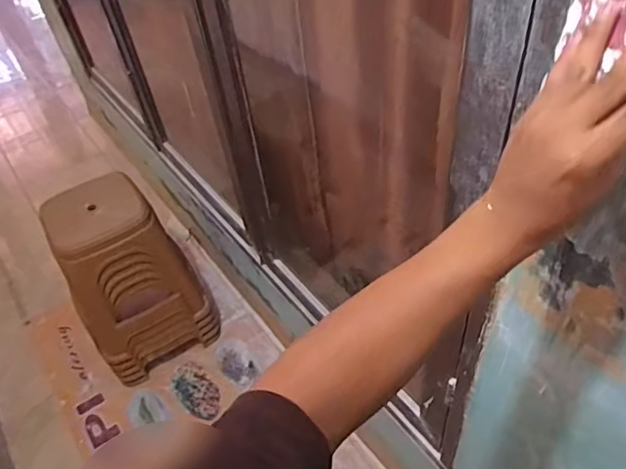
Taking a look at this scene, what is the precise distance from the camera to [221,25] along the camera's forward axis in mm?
1001

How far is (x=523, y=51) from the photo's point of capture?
47.9cm

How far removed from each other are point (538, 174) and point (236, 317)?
1601mm

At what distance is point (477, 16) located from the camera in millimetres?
500

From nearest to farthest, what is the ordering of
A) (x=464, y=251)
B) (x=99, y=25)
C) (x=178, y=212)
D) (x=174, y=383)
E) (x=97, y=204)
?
(x=464, y=251)
(x=97, y=204)
(x=174, y=383)
(x=178, y=212)
(x=99, y=25)

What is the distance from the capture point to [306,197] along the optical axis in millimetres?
1494

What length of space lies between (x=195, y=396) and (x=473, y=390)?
3.937 feet

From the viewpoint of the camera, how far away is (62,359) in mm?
1786

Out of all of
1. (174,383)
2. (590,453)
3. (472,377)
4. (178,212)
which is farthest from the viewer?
(178,212)

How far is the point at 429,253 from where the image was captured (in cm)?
41.5

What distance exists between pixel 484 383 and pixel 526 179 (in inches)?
21.07

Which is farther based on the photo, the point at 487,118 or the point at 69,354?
the point at 69,354

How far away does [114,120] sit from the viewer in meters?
2.319

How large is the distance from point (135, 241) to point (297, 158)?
49.5 centimetres

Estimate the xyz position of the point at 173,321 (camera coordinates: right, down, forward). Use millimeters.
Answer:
(-437, 273, 1675)

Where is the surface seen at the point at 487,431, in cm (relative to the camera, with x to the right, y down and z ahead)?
(28.7, 32.7, 86.6)

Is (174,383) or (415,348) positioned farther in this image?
(174,383)

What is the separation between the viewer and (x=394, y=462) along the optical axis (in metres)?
1.509

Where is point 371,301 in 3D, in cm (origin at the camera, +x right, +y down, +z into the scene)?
(4.6, 5.4, 42.0)

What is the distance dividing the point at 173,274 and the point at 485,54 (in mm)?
1271

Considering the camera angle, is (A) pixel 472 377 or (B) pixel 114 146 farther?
(B) pixel 114 146

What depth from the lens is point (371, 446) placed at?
1.540 meters

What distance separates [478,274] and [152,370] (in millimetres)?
1545
